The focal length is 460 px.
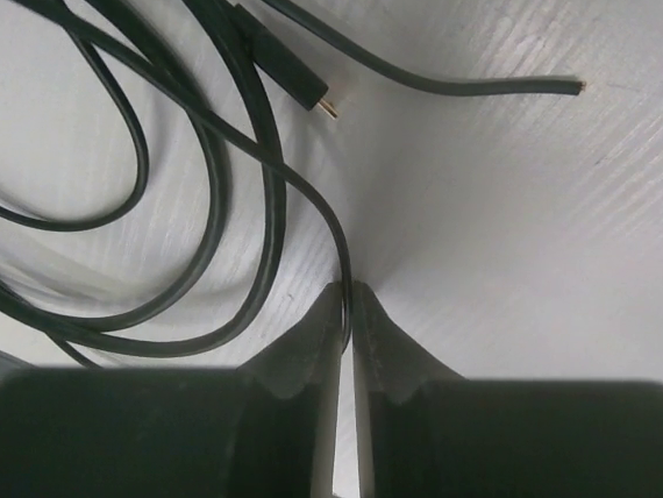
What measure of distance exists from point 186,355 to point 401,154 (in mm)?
110

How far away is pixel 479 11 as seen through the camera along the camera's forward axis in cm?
10.4

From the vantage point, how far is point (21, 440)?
3.2 cm

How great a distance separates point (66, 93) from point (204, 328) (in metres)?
0.091

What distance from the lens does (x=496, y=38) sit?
0.106m

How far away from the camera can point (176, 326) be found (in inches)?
7.01

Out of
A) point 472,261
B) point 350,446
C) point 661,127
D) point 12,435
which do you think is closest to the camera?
point 12,435

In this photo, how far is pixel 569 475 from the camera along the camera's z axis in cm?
2.9

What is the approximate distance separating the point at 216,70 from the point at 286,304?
8.0cm

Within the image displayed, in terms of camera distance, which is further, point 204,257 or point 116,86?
point 204,257

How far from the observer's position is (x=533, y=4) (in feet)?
0.332

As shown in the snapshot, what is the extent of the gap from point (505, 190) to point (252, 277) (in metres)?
0.087

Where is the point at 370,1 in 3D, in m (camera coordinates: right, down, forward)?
(0.009, -0.059, 0.106)

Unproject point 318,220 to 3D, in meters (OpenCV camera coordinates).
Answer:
(-0.004, -0.009, 0.142)

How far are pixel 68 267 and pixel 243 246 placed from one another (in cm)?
7.1

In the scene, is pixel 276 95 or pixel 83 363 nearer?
pixel 276 95

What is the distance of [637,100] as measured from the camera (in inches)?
4.25

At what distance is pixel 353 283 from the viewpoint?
0.147 meters

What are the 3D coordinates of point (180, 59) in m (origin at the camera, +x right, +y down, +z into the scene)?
(-0.040, -0.051, 0.122)

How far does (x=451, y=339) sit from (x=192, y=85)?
116 millimetres

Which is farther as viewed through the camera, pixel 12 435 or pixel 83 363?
pixel 83 363

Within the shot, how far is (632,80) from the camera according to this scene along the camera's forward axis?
10.6 cm

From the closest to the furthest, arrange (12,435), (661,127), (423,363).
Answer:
(12,435), (423,363), (661,127)
